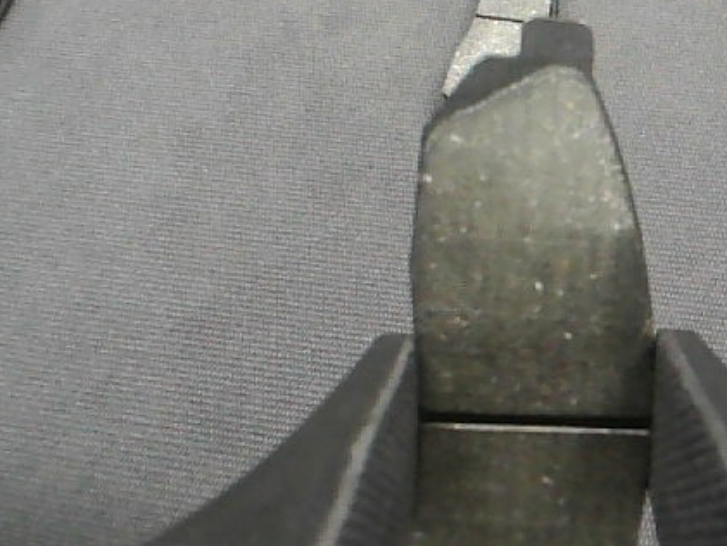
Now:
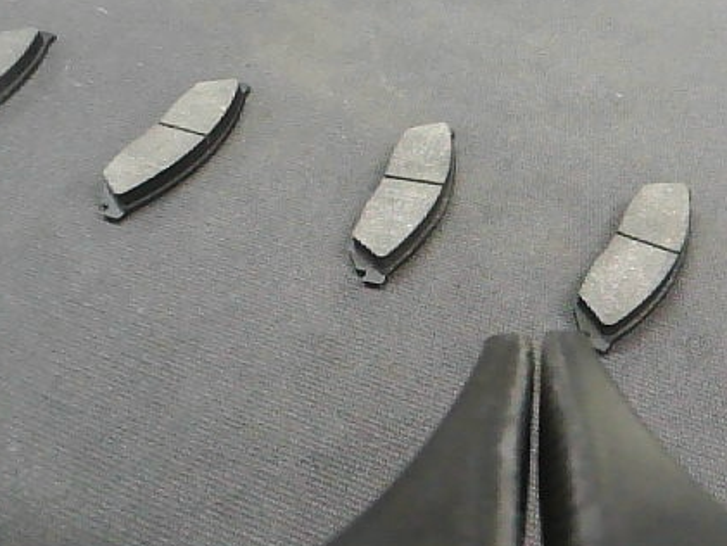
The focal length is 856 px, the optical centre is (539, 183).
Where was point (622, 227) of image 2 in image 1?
[480, 8]
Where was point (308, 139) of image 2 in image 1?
out of view
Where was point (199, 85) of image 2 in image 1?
out of view
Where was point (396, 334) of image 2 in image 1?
[251, 176]
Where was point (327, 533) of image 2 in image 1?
[212, 396]
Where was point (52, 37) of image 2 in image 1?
out of view
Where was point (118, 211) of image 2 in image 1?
out of view
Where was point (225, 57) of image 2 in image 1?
out of view
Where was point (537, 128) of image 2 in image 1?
out of view
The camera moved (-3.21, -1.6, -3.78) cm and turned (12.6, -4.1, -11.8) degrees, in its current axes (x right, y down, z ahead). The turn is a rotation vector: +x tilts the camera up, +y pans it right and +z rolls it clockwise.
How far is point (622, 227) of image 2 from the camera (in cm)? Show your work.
In image 1: (480, 8)
Lens distortion: small
Without the rotation = (480, 8) rotated by (-12.6, 4.1, 11.8) degrees = (559, 196)
Shift in x = 559 - 622 = -63 px
Pixels from centre = 559 - 539 = 20 px
Depth = (focal length × move right - pixels from centre × move ahead) / shift = (856 × (-3.21) - 20 × (-3.78)) / (-63) = (-2747.76 - (-75.6)) / (-63) = -2672.16 / (-63) = 42.4 cm
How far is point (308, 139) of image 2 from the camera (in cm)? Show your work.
In image 1: out of view, so can't triangulate
Depth by eye ≈ 47.8 cm
